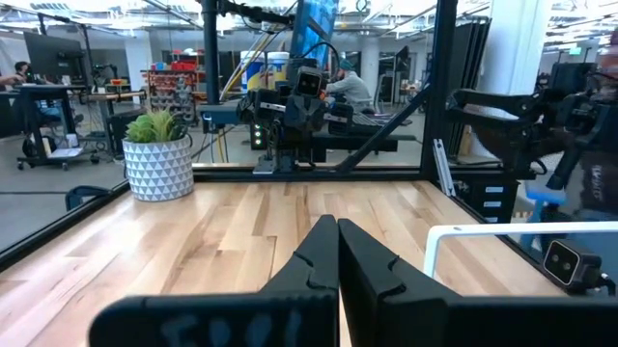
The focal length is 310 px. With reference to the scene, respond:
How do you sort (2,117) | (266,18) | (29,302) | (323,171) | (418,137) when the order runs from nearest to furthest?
(29,302), (323,171), (418,137), (266,18), (2,117)

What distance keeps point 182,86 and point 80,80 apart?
4.082ft

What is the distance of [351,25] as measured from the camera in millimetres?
3891

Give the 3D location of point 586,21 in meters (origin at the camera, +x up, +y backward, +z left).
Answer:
(1.870, -3.742, -3.316)

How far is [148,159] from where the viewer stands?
0.628 m

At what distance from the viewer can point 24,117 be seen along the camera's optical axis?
3611 millimetres

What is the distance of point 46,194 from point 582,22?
6219mm

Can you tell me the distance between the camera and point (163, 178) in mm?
646

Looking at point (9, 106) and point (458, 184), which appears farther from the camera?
point (9, 106)

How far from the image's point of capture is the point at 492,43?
377.9cm

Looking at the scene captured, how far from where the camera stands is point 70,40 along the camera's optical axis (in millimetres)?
3891

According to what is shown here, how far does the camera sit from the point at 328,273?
67 millimetres

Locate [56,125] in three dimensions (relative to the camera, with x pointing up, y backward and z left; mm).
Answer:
(645, -3933, 3247)

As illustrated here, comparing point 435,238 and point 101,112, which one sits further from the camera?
point 101,112

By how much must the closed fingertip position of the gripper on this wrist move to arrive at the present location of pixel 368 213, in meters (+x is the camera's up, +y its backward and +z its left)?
(-0.042, -0.408, -0.083)

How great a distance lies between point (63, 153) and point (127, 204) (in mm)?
4278

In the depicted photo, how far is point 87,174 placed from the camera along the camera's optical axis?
11.318ft

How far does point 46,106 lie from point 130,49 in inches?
50.11

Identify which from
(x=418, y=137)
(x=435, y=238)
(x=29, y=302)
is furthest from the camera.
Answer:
(x=418, y=137)

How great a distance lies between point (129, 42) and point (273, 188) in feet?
15.576

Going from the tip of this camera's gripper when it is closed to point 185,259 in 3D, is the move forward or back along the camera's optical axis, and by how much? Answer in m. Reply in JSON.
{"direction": "forward", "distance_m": 0.315}

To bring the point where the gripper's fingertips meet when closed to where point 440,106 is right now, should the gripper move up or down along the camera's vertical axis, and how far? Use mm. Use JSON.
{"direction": "up", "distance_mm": 186}

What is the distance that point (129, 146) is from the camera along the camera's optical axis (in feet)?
2.057

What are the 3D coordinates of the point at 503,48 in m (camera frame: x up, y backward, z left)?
(1.503, -3.638, -2.253)

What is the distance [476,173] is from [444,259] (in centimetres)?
46.4

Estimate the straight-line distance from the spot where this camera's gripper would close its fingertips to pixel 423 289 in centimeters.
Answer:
5.0

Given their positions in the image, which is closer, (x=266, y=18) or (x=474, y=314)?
(x=474, y=314)
